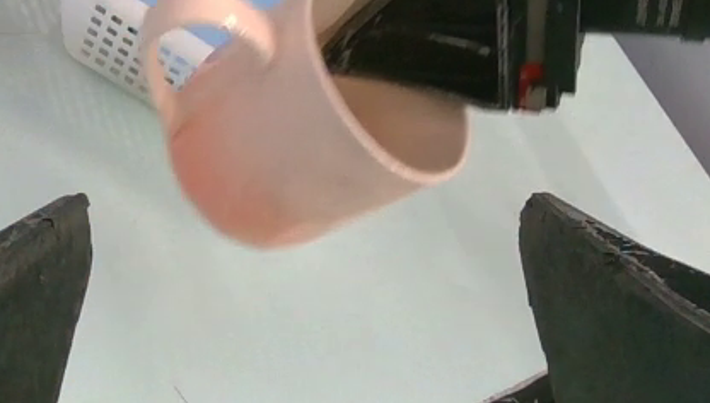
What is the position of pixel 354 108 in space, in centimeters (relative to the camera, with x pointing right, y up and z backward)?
(-0.1, 3.9, -30.3)

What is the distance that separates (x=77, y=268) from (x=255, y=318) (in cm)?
30.8

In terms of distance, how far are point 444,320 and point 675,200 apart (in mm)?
387

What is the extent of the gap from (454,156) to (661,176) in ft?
1.98

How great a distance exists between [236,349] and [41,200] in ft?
0.45

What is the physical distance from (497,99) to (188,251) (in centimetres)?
23.5

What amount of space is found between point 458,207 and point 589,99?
28.9cm

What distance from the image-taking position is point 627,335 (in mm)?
104

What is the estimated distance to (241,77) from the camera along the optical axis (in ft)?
0.81

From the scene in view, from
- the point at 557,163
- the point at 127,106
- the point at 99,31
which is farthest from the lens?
the point at 557,163

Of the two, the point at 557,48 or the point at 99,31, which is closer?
the point at 557,48

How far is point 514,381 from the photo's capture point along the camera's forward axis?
541 mm

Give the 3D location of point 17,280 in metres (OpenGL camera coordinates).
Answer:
(-0.052, -0.012, -0.112)

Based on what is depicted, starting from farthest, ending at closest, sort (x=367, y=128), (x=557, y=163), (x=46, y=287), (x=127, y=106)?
(x=557, y=163) > (x=127, y=106) > (x=367, y=128) > (x=46, y=287)

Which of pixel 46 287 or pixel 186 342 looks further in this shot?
pixel 186 342

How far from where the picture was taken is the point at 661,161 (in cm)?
81.8

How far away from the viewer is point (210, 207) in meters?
0.28

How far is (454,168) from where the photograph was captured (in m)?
0.26

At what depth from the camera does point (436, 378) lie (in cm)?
50.1

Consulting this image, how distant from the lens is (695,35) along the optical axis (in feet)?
0.78

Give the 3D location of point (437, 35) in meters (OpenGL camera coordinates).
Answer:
(0.030, 0.062, -0.271)

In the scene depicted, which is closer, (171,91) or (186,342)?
(171,91)

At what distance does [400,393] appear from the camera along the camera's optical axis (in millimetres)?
479
